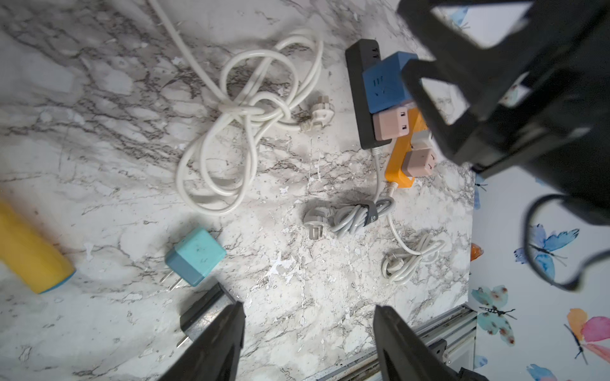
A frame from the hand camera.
How much distance separates the camera from the pink plug at 390,127 (millimeters)? Digits only. Answer: 327
Can I get the width of the pink plug at 390,127 (millimeters)? Digits only. Answer: 50
How much distance separates the camera from the white plug at 422,140 (millimeters)? Digits only. Answer: 392
